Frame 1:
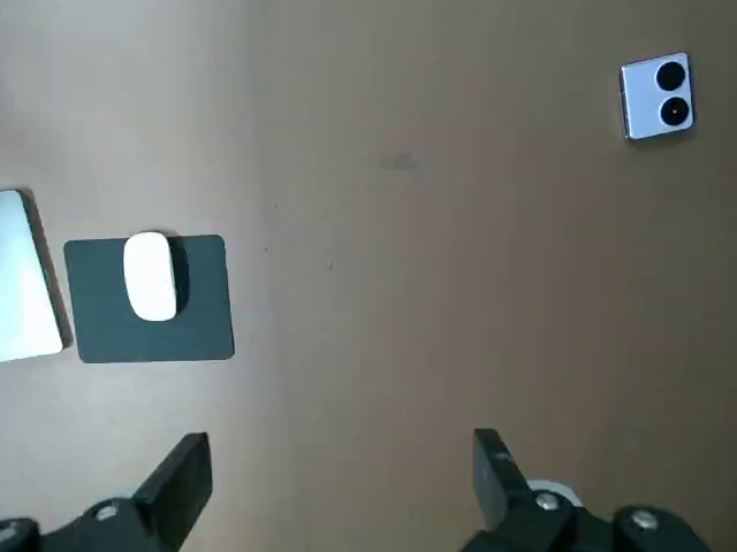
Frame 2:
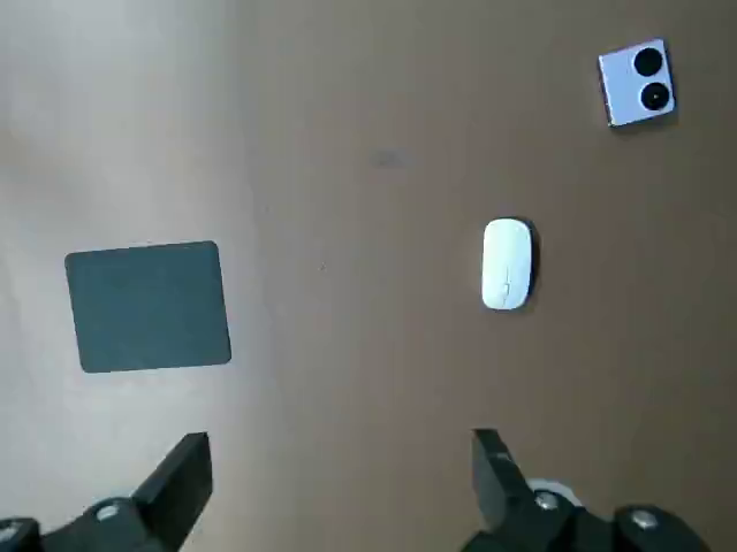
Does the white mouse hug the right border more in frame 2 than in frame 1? yes
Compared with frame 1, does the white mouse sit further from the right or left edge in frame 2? left
